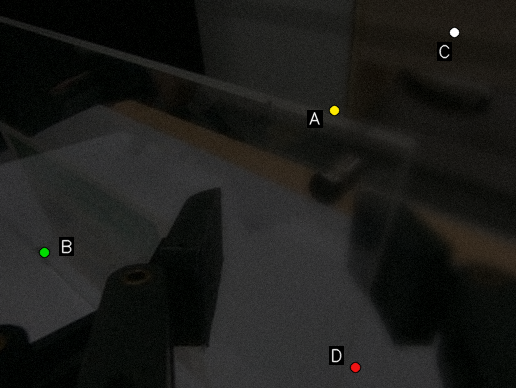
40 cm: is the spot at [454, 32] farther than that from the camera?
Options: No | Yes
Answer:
Yes
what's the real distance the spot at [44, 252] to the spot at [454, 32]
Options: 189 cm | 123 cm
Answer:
123 cm
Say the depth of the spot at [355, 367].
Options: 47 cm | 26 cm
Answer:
26 cm
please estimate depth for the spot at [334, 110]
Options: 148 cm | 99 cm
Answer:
148 cm
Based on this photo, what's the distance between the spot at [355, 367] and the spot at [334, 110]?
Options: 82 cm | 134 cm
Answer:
134 cm
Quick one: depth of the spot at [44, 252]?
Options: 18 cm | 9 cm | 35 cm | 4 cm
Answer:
35 cm
